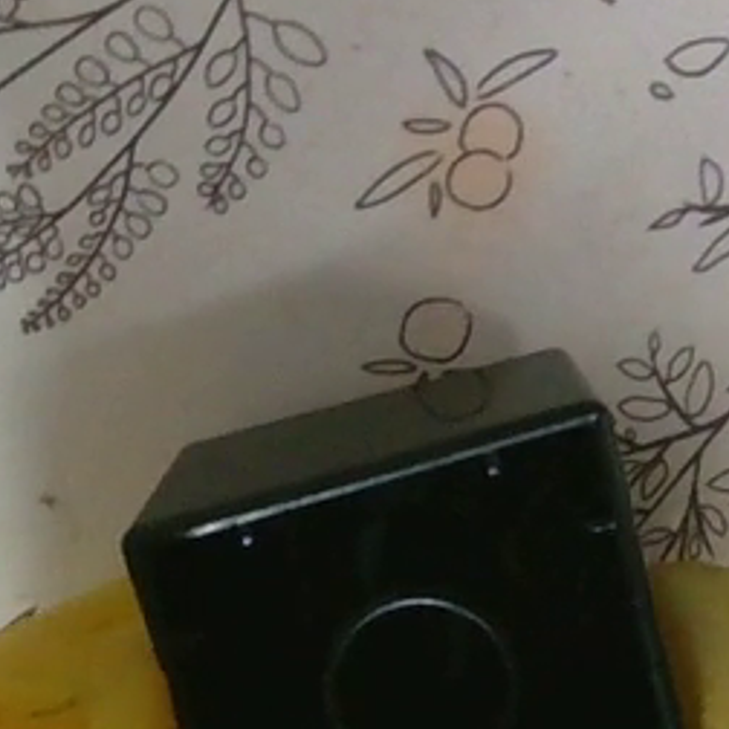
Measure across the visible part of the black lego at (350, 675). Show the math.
True size ≈ 3.1 cm
Edges: (177, 718), (649, 602)
Size in the image = √((649 − 177)² + (718 − 602)²) = 486 px
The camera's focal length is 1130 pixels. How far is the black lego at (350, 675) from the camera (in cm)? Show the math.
Distance from the camera = focal length × true size ÷ size in the image = 1130 × 3.1 ÷ 486 = 7.2 cm
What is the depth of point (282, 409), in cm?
9.3
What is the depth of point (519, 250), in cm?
9.2
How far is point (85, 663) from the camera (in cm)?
7.5
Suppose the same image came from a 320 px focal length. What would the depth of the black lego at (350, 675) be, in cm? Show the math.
Distance from the camera = focal length × true size ÷ size in the image = 320 × 3.1 ÷ 486 = 2.0 cm
